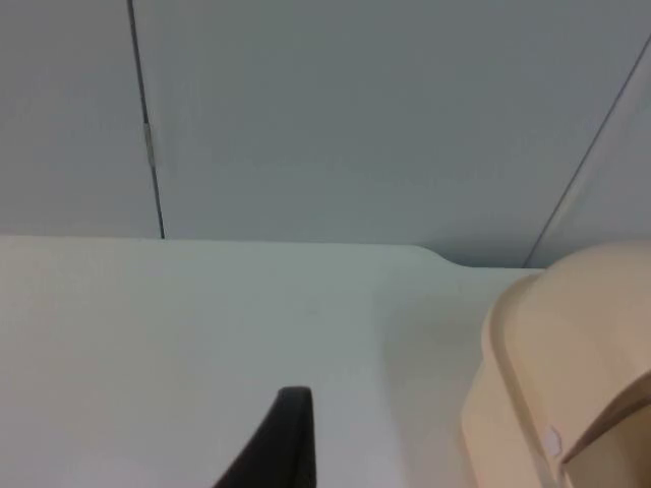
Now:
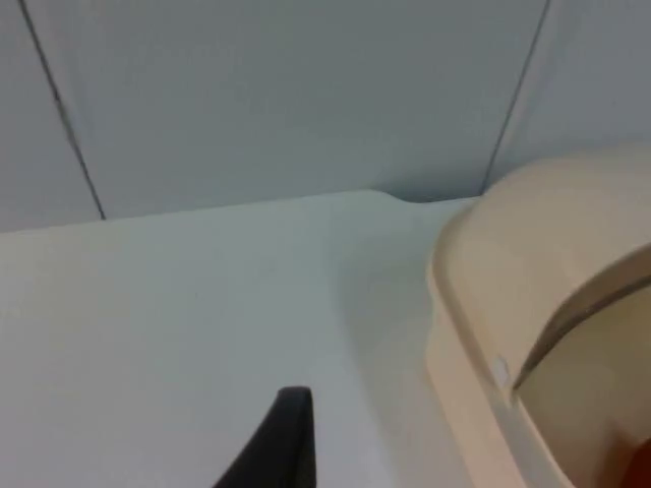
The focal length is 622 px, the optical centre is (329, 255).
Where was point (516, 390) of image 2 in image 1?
[564, 465]
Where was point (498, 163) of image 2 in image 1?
[547, 240]
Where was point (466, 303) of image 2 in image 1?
[521, 371]
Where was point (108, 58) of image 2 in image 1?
[203, 92]
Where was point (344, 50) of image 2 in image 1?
[421, 114]
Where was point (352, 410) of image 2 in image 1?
[384, 462]
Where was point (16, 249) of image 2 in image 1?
[76, 257]
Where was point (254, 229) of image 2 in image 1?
[305, 269]
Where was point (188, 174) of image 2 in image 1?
[251, 208]
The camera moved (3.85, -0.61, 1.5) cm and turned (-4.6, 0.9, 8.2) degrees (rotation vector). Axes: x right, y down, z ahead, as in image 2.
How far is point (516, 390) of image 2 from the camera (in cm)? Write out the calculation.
Match in image 1: (564, 465)
Lens distortion: small
Without the rotation = (564, 465) rotated by (4.6, -0.9, -8.2) degrees = (571, 376)
Disparity in x = 571 - 516 = 55 px
Pixels from centre = 571 - 329 = 242 px
Depth = (focal length × move right - pixels from centre × move ahead) / disparity = (622 × 3.85 - 242 × 1.5) / 55 = (2394.7 - 363) / 55 = 2031.7 / 55 = 36.9 cm
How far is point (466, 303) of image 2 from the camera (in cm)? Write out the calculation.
Match in image 1: (521, 371)
Lens distortion: small
Without the rotation = (521, 371) rotated by (4.6, -0.9, -8.2) degrees = (519, 292)
Disparity in x = 519 - 466 = 53 px
Pixels from centre = 519 - 329 = 190 px
Depth = (focal length × move right - pixels from centre × move ahead) / disparity = (622 × 3.85 - 190 × 1.5) / 53 = (2394.7 - 285) / 53 = 2109.7 / 53 = 39.8 cm
